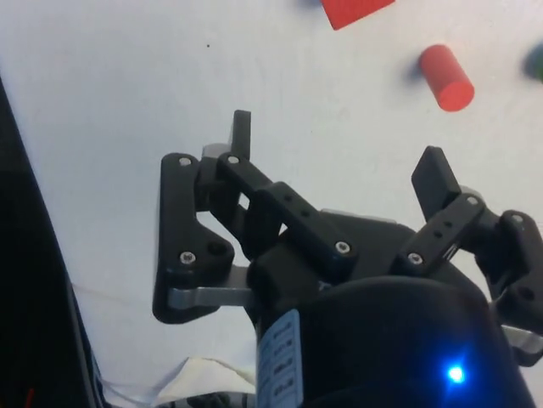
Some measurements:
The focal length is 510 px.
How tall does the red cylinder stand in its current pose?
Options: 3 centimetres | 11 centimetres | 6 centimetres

6 centimetres

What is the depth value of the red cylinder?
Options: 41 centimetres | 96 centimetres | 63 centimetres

41 centimetres

